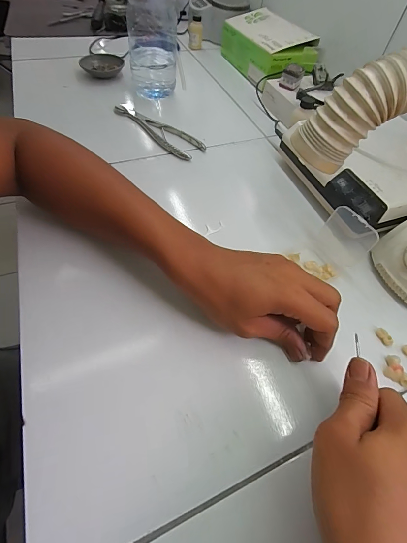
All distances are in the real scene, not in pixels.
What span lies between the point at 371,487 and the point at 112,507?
6.82 inches

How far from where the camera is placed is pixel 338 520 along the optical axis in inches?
7.52

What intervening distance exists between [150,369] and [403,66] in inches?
14.02

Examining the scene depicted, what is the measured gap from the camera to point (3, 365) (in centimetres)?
49.9

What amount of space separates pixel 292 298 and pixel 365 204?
0.181m

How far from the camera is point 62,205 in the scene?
12.77 inches

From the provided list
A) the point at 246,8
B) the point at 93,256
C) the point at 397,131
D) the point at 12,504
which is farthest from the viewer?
the point at 246,8

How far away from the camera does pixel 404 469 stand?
19.7 cm

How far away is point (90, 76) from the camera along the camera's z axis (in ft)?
1.868

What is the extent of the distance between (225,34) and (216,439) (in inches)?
32.19

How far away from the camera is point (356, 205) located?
35.5 centimetres

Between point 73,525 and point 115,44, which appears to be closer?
point 73,525

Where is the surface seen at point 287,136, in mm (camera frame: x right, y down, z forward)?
(129, -212, 440)

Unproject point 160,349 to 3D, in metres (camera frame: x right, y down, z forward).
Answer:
(-0.041, 0.069, 0.312)

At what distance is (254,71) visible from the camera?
1.968ft

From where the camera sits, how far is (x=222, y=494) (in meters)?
0.259

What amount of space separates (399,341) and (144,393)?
0.849ft

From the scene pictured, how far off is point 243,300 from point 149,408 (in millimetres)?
122

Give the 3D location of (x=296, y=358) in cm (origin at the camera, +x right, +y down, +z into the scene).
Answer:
(8.6, 7.5, 30.3)

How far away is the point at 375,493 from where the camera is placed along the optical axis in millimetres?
190

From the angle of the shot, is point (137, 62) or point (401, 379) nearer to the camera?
point (401, 379)

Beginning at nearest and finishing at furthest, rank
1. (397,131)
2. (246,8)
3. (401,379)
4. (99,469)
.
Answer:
(99,469), (401,379), (397,131), (246,8)
